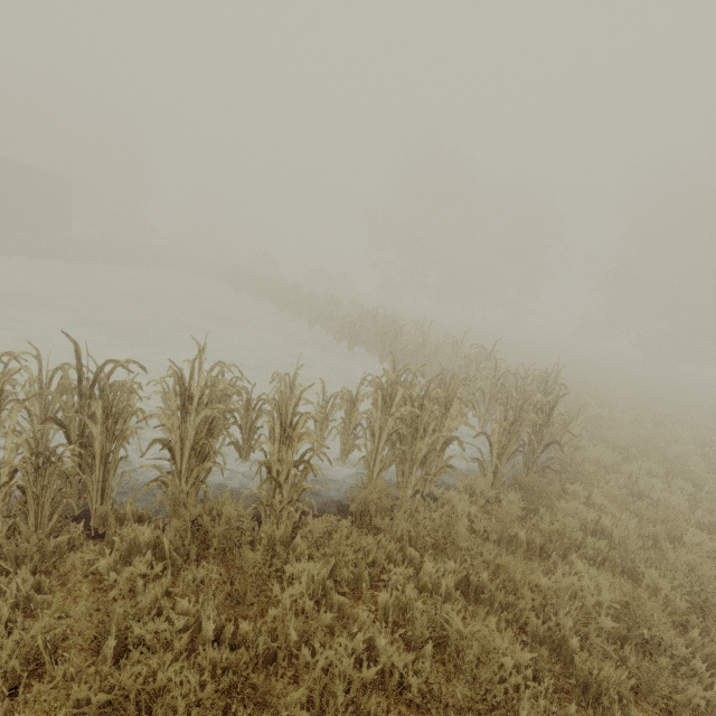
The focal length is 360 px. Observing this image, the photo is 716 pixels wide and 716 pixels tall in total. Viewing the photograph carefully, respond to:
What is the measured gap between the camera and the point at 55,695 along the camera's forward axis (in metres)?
2.41

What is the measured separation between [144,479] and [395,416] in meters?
3.62

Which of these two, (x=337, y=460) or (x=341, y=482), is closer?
(x=341, y=482)

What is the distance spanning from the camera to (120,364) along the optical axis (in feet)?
13.8

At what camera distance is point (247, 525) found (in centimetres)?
386

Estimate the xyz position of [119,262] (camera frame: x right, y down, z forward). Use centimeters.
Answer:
(-1895, -759, 2841)

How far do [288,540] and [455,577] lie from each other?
1913mm

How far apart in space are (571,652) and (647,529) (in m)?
3.28

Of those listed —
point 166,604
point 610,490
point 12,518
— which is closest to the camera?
point 166,604

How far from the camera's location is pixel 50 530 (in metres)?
3.71

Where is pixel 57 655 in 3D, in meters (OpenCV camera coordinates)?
(-2.26, 2.23, 2.69)

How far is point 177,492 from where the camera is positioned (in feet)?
13.2

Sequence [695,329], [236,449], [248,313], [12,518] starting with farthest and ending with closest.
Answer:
[695,329] → [248,313] → [236,449] → [12,518]

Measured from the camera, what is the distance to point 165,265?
32344 millimetres

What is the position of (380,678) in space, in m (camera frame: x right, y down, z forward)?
(0.19, 2.64, 2.95)

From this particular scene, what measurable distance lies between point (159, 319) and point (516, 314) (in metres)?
35.0

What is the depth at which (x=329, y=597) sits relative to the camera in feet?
11.4

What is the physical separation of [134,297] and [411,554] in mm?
19828

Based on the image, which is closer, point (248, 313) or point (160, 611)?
point (160, 611)

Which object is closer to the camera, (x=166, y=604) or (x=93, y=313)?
(x=166, y=604)
